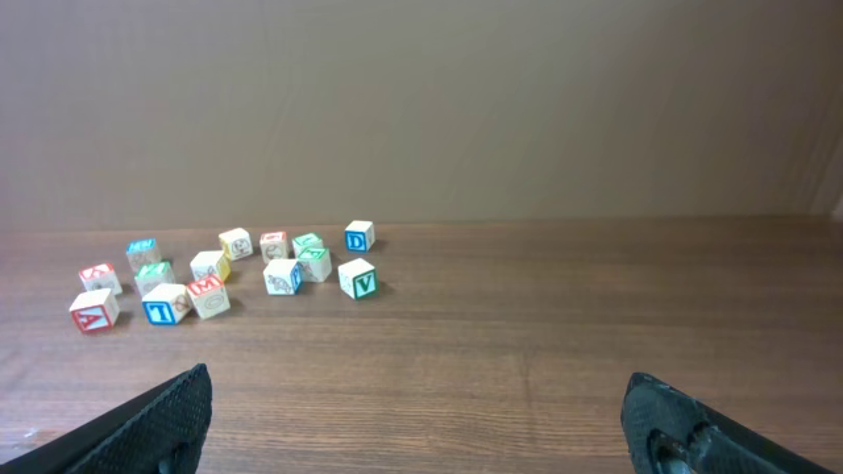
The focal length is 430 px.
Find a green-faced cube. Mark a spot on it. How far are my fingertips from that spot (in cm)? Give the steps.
Where the fingertips would meet: pixel (416, 392), depth ≈ 9.5 cm
Green-faced cube: pixel (358, 277), depth ≈ 45.2 cm
Ahead = object depth − fingertip depth = 45.2 − 9.5 = 35.7 cm
Right of the fingertips ≈ -6.1 cm
Down from the fingertips ≈ 0.9 cm
Straight-line distance = √(ahead² + right² + down²) = √(35.7² + (-6.1)² + 0.9²) = 36.2 cm
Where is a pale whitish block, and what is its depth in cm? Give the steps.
Location: (95, 310)
Opposite edges: (89, 291), (99, 329)
Size in pixels = √((99 − 89)² + (329 − 291)²) = 39 px
True size ≈ 4.0 cm
Distance = focal length × true size / size in pixels = 430 × 4.0 / 39 = 44.1 cm
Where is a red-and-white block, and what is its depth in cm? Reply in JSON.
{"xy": [98, 277], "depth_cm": 47.9}
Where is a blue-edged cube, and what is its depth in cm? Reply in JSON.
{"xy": [361, 228], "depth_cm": 54.9}
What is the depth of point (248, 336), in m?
0.409
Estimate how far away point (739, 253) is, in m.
0.505
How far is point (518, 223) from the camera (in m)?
0.614
